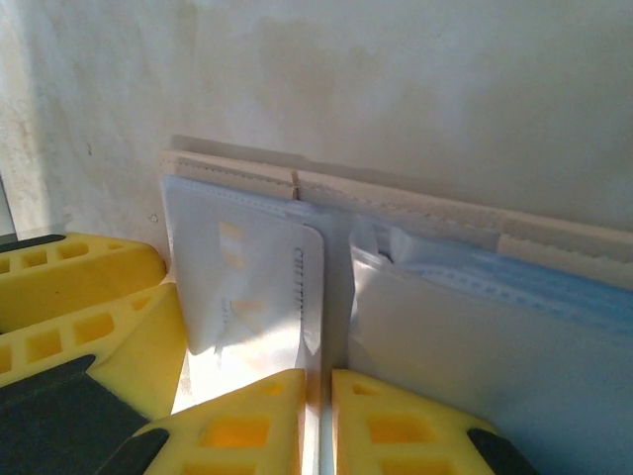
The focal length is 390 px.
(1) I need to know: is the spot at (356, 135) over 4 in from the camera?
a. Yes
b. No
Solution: b.
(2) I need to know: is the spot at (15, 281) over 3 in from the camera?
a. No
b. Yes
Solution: b.
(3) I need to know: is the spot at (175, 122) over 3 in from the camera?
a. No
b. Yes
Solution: b.
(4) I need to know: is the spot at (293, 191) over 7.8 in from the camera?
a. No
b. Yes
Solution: a.
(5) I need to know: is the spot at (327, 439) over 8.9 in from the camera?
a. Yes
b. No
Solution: b.
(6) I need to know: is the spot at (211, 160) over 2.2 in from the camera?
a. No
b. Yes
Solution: b.
